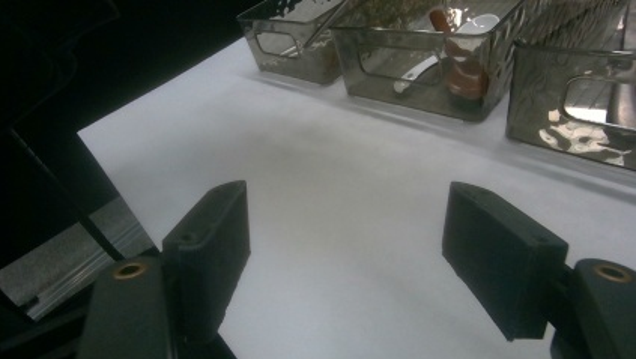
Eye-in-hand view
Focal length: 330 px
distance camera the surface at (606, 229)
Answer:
18.4 cm
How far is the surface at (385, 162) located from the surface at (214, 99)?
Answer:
28.3 cm
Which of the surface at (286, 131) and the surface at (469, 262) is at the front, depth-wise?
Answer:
the surface at (469, 262)
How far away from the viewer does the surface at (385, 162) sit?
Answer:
27.2 cm
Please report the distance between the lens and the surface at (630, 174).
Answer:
20.3 cm
